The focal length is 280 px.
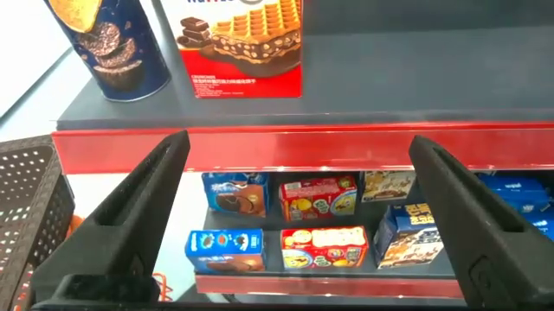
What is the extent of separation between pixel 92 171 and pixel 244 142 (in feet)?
0.421

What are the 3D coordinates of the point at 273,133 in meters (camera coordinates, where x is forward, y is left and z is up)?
(0.193, 0.001, 0.018)

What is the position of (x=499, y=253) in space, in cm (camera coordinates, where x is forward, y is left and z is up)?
(7.2, -5.8, -2.4)

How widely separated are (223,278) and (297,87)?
38.7cm

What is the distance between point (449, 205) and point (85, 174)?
24.9cm

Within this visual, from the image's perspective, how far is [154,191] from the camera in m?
0.090

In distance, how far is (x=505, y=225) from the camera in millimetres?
79

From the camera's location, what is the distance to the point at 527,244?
0.235 feet

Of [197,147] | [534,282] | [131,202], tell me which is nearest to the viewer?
[534,282]

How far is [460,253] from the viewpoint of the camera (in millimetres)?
88

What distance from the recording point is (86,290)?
0.062 meters

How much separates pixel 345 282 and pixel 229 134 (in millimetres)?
370

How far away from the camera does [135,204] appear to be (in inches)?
3.32

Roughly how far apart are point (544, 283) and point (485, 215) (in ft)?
0.070

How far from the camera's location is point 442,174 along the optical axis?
0.099 m

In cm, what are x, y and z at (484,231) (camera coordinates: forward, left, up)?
(7.8, -5.8, -2.0)

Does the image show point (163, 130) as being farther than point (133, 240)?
Yes

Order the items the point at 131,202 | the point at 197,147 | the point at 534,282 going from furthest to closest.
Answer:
the point at 197,147, the point at 131,202, the point at 534,282

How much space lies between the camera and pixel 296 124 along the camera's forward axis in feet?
0.667

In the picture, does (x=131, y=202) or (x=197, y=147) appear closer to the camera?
(x=131, y=202)

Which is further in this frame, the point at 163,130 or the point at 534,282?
the point at 163,130

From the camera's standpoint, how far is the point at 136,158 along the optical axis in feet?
0.707

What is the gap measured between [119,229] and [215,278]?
43.6 cm
